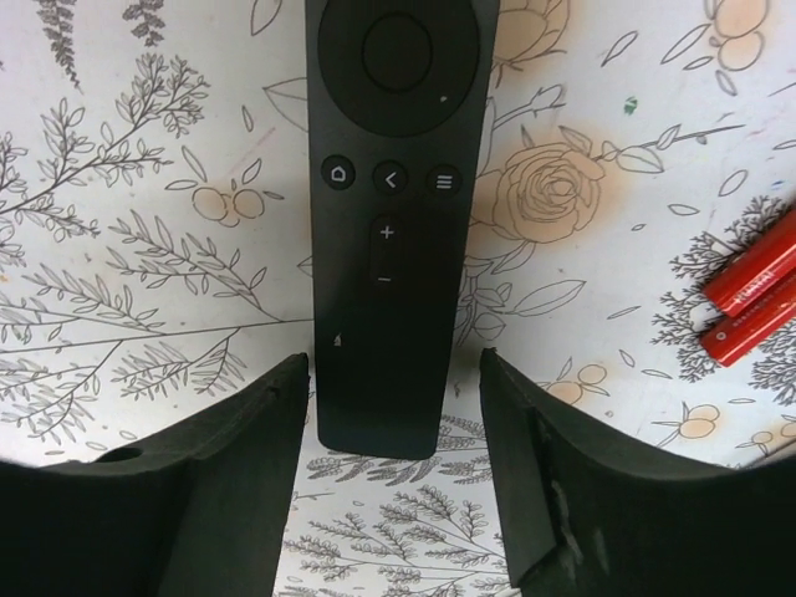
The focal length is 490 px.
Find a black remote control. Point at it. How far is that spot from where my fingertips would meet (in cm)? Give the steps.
Where the fingertips would meet: at (393, 366), depth ≈ 14.9 cm
Black remote control: at (396, 67), depth ≈ 9.8 cm
Forward = object depth − fingertip depth = 9.8 − 14.9 = -5.1 cm
Right of the fingertips ≈ 0.1 cm
Down from the fingertips ≈ -6.6 cm
Distance = √(forward² + right² + down²) = √((-5.1)² + 0.1² + (-6.6)²) = 8.3 cm
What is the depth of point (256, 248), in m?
0.135
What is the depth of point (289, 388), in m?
0.124
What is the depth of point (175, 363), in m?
0.158
